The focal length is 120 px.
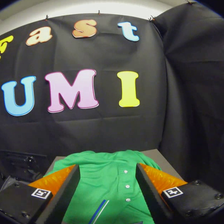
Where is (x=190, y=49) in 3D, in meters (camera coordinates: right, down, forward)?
(0.538, -0.497, 0.534)

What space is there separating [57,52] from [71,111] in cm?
51.8

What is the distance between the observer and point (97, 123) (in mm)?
800

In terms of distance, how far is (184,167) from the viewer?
654mm

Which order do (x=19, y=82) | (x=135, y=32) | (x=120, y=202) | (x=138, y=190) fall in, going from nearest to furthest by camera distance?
(x=120, y=202) < (x=138, y=190) < (x=19, y=82) < (x=135, y=32)

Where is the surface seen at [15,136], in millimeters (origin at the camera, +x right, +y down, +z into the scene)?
(-747, 205, 648)

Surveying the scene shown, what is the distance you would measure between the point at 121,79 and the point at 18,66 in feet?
2.73

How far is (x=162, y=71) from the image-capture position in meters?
0.84

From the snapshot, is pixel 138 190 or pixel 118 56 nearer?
pixel 138 190

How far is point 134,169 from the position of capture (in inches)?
9.76

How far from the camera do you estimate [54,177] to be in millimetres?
92

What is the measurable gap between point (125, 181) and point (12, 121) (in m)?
0.90

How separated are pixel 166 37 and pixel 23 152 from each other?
1.62 m

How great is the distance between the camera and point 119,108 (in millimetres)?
829

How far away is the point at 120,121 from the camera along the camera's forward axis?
83.8cm

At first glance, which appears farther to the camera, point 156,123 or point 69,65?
point 156,123

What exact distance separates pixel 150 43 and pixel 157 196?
3.654 ft

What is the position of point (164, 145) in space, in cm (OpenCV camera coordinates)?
(45.3, 32.7, 89.7)

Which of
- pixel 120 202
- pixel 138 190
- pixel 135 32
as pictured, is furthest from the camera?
pixel 135 32

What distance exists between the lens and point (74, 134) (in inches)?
30.08

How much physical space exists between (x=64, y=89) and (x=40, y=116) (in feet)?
0.89

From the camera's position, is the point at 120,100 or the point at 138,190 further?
the point at 120,100

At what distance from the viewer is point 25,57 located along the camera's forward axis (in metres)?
0.62
